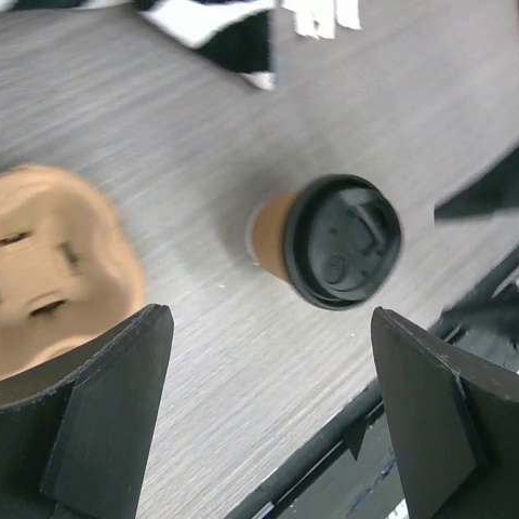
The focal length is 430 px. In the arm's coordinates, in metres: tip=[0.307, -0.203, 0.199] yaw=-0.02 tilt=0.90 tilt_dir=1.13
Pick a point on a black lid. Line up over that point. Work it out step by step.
Black lid: pixel (342, 233)
Spot straight below the gripper: (157, 269)
Gap right in the picture ~ 0.090 m
Gap up in the picture ~ 0.027 m
Picture right, in the arm's axes = (cos(yaw), sin(yaw)) = (cos(-0.02), sin(-0.02)) = (1.000, -0.020)
Picture up, in the arm's axes = (-sin(yaw), cos(yaw)) = (0.020, 1.000)
Move = gap right * picture right + gap up * picture up = 0.090 * (1.000, -0.020) + 0.027 * (0.020, 1.000) = (0.091, 0.025) m
Target = tip + move = (0.307, -0.203) + (0.091, 0.025) = (0.398, -0.178) m
Length of the move = sqrt(0.091**2 + 0.025**2) = 0.094 m
Already lined up (within 0.02 m)? 0.094 >= 0.02, so no
